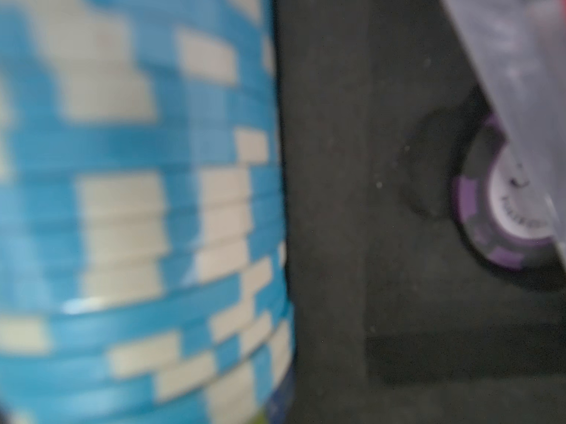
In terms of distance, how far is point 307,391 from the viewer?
0.073 meters

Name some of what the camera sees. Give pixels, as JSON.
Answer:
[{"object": "chips", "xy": [104, 217]}]

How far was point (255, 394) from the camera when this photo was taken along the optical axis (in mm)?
61

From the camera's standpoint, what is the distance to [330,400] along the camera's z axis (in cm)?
9.1

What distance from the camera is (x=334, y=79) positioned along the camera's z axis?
0.230 feet
